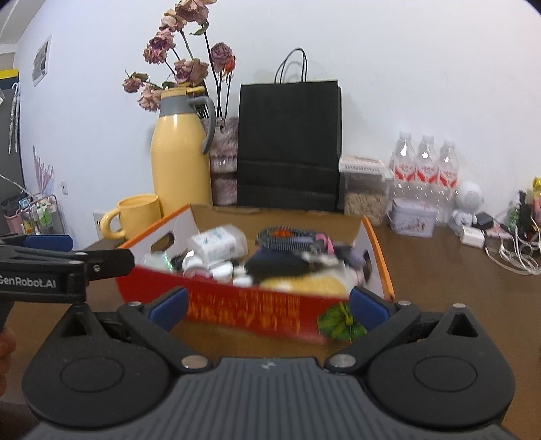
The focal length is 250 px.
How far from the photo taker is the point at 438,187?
52.3 cm

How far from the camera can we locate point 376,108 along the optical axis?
556mm

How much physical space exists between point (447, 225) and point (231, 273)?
0.571m

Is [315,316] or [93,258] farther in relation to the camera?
[315,316]

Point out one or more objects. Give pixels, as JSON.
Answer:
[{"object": "coiled braided cable", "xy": [287, 237]}]

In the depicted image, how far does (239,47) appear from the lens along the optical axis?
1.999ft

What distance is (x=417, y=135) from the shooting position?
54.0cm

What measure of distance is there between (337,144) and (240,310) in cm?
41.7

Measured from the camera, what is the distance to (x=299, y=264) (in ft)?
0.887

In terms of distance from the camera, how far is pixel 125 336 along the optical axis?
72mm

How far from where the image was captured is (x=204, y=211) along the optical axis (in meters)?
0.468

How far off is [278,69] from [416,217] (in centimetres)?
52.3

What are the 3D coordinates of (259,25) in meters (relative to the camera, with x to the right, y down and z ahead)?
(-0.030, -0.584, 0.564)

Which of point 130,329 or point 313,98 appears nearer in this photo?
point 130,329

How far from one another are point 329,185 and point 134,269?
0.441m

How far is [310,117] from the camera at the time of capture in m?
0.523

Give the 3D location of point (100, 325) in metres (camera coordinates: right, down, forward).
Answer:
(-0.055, 0.032, 0.064)
